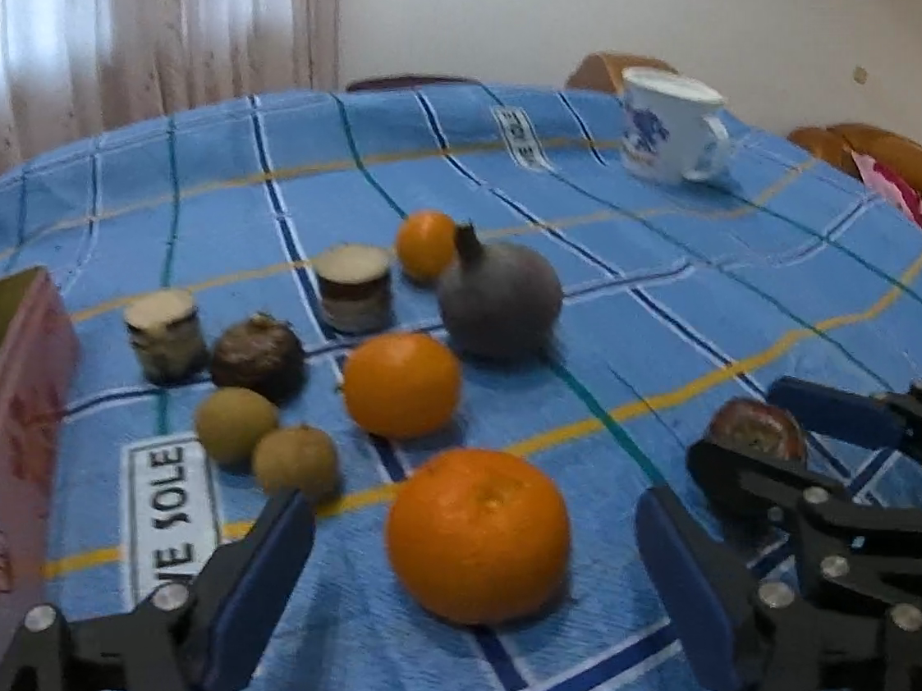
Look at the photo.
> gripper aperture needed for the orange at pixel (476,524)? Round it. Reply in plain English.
Maybe 4 cm.
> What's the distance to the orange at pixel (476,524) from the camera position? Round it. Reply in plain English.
I'd estimate 11 cm.
